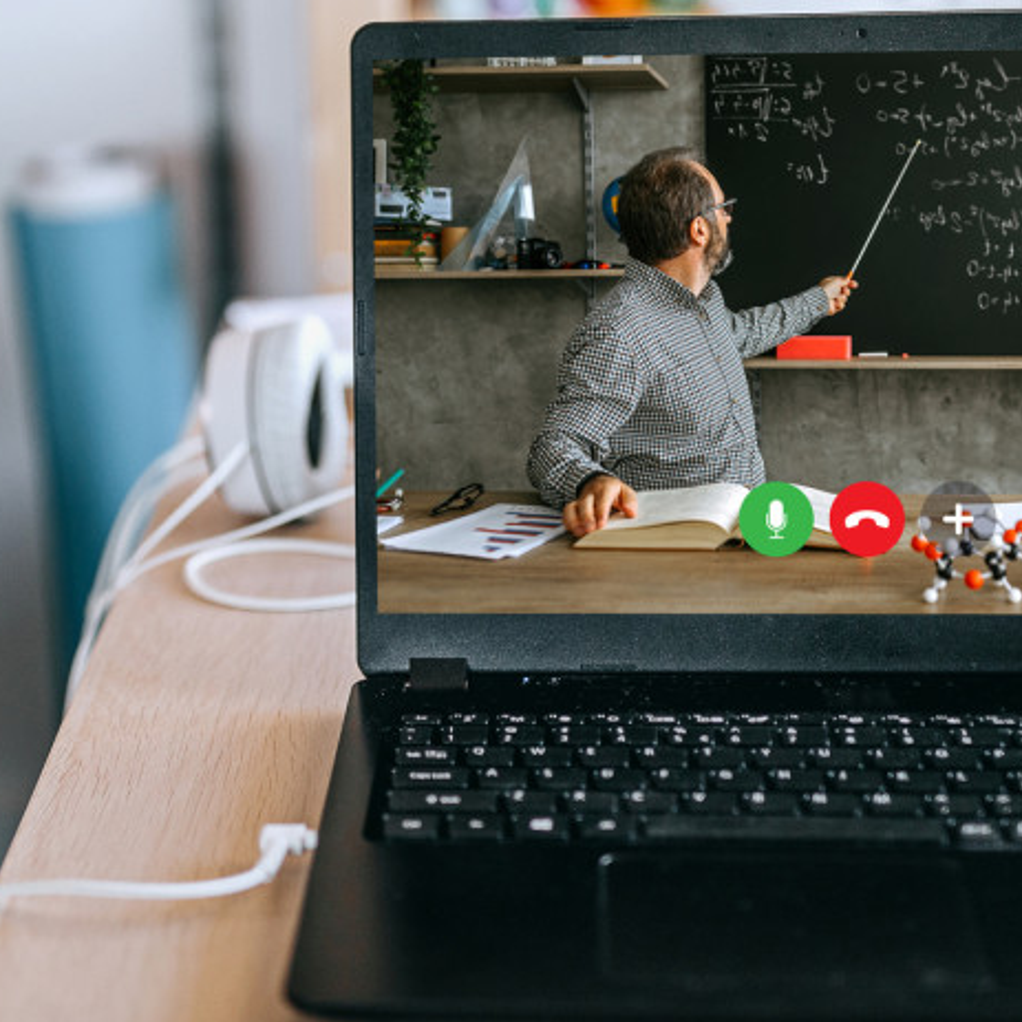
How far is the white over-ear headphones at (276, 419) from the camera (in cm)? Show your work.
Edge pixels: (276, 300), (276, 512)
True size ≈ 10.8 cm
Apparent size = 512 - 300 = 212 px
Focal length ≈ 1790 px
Depth = focal length × true size / apparent size = 1790 × 10.8 / 212 = 91.2 cm
